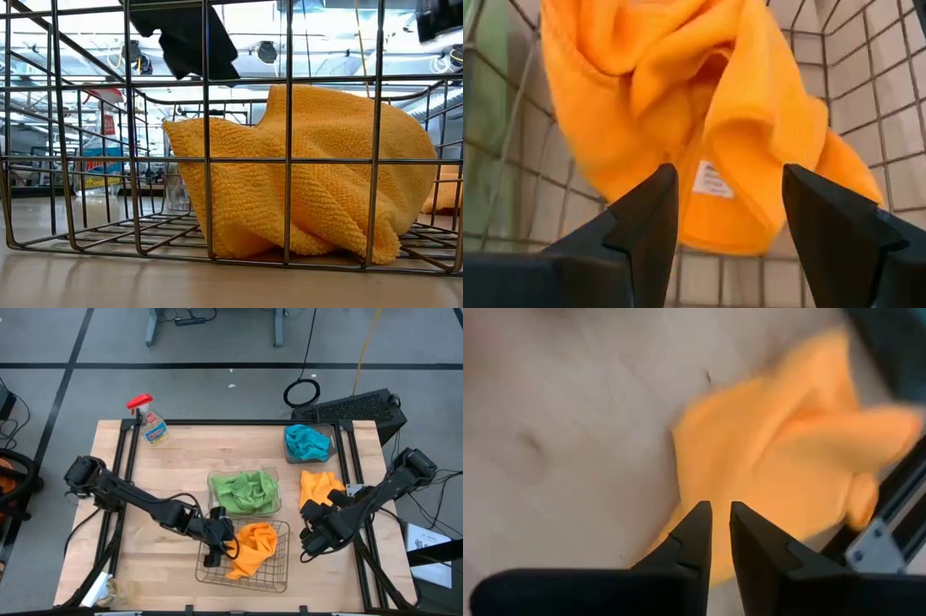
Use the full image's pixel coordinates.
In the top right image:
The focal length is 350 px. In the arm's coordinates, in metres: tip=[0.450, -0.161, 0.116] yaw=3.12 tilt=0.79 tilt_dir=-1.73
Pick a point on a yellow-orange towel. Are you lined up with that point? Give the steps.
Yellow-orange towel: at (673, 90)
Where the gripper would land if lowered straight down: (692, 233)
Error right in the picture: about -0.016 m
Error up in the picture: about 0.075 m
Picture right, in the arm's axes = (cos(yaw), sin(yaw)) = (cos(3.12), sin(3.12)) = (-1.000, 0.022)
Picture up, in the arm's axes = (-sin(yaw), cos(yaw)) = (-0.022, -1.000)
Move = error right * picture right + error up * picture up = -0.016 * (-1.000, 0.022) + 0.075 * (-0.022, -1.000) = (0.014, -0.075) m
Target = tip + move = (0.450, -0.161) + (0.014, -0.075) = (0.464, -0.236) m
Distance to move = sqrt(0.014^2 + (-0.075)^2) = 0.076 m
Lined up (within 0.02 m)? 0.076 >= 0.02, so no
